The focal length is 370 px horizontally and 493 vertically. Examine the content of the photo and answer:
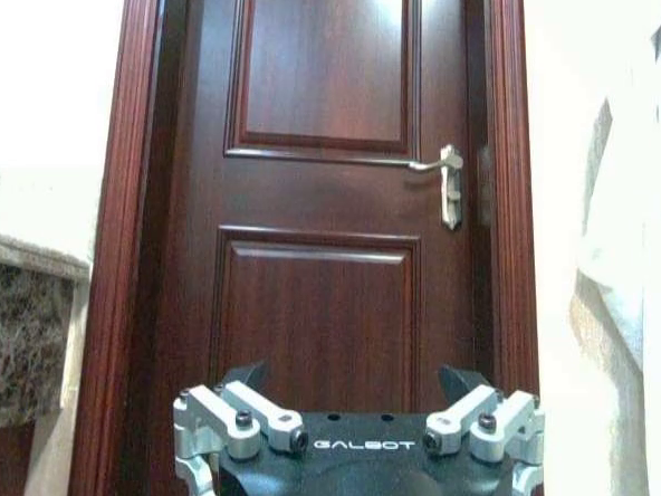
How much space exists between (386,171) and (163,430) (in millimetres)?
640

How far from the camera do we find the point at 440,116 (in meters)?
0.857

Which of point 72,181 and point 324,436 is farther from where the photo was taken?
point 72,181

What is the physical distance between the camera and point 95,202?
2.284 feet

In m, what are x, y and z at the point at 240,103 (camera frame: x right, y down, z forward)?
(-0.212, -0.257, 0.855)

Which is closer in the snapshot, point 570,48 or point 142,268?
point 142,268

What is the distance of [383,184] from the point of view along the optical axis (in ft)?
2.727

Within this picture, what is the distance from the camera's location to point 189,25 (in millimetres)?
880

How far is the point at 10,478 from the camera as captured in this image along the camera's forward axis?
0.594 m

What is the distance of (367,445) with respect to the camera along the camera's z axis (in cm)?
12.1

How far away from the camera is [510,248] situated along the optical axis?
0.693 meters

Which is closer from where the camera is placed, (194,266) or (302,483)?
(302,483)

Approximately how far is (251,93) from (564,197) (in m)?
0.708

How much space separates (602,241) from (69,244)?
104.1 cm

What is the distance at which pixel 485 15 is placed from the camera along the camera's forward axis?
2.611 ft

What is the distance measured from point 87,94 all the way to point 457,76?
0.820 meters

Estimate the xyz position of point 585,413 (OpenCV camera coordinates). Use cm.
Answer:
(48.0, 23.4, 66.3)

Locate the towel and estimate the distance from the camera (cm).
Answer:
(642, 258), 71.1 cm
